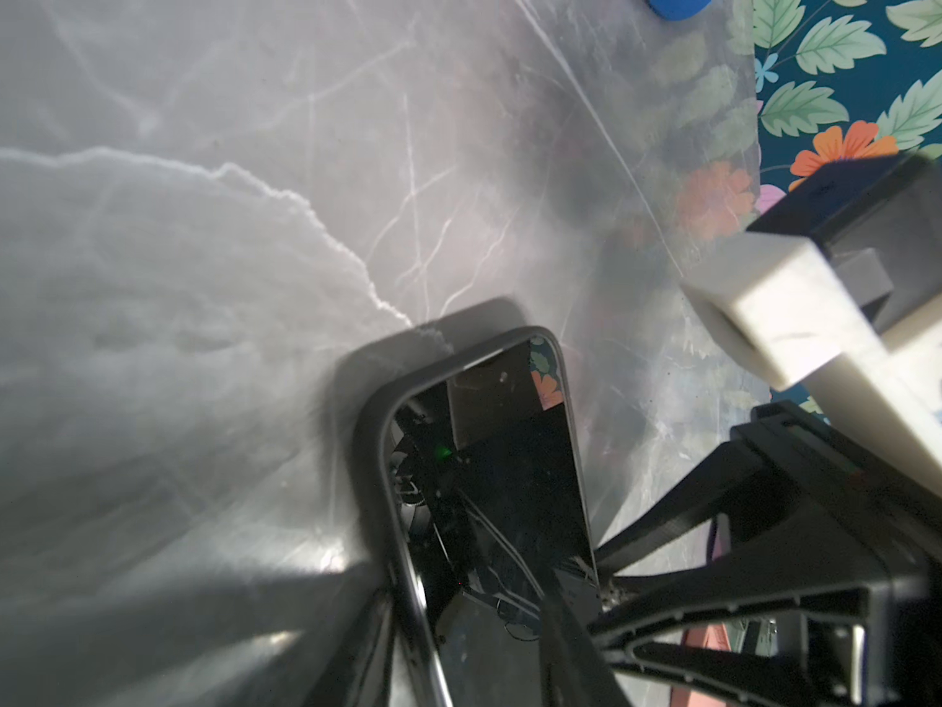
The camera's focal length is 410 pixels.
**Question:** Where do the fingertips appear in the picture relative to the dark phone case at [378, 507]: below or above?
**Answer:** Below

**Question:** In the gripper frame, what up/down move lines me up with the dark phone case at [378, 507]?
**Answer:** Up 0.8 inches

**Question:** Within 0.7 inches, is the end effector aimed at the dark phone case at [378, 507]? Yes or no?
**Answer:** No

